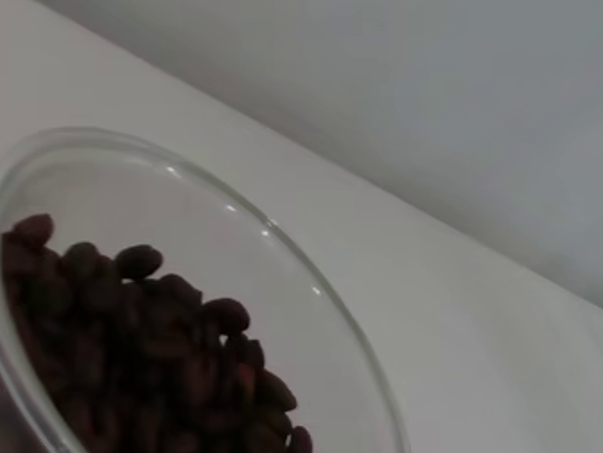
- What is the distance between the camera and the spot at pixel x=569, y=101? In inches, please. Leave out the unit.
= 20
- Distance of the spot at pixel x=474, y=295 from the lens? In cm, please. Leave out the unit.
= 49
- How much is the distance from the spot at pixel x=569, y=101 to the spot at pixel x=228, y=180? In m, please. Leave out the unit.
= 0.19
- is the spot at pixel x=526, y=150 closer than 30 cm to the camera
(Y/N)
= N
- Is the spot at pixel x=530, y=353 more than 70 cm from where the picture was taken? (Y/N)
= N
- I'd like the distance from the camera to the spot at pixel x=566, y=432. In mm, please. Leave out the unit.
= 470
